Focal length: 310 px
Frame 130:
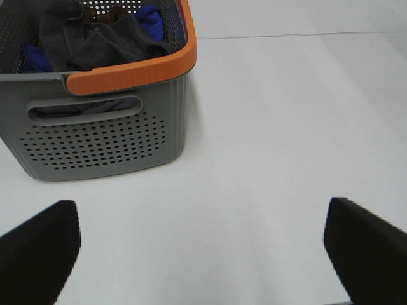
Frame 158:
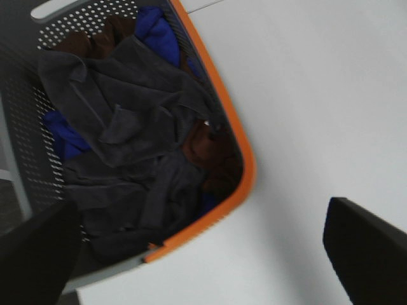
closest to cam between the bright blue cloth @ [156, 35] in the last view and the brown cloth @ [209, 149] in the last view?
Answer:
the brown cloth
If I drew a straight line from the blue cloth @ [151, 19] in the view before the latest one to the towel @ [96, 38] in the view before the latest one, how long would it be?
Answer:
approximately 15.6 cm
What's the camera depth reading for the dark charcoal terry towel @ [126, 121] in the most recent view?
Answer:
approximately 41.5 cm
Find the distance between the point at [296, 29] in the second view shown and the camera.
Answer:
approximately 54.5 cm
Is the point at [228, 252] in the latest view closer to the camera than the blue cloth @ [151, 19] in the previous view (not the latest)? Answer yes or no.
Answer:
yes
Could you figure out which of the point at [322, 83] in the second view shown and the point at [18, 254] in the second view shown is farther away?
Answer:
the point at [322, 83] in the second view shown
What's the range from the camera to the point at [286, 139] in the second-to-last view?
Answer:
approximately 52.3 cm
